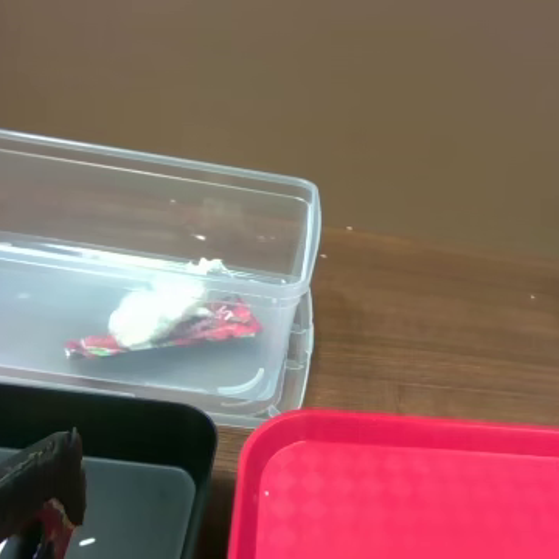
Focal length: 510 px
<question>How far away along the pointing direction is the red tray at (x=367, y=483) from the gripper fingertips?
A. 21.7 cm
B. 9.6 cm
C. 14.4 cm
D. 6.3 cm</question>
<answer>C. 14.4 cm</answer>
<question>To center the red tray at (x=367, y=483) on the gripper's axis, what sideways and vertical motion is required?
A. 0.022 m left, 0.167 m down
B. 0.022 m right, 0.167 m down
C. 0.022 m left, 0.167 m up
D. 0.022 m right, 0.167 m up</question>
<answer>B. 0.022 m right, 0.167 m down</answer>
